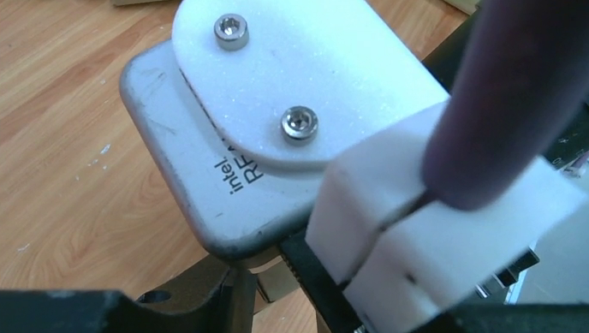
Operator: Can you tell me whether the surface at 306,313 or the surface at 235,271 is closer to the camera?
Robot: The surface at 235,271.
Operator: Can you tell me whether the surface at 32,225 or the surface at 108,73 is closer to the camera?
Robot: The surface at 32,225.
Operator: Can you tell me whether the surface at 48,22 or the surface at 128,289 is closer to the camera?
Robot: The surface at 128,289.
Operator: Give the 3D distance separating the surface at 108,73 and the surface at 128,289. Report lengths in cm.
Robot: 15.9cm.
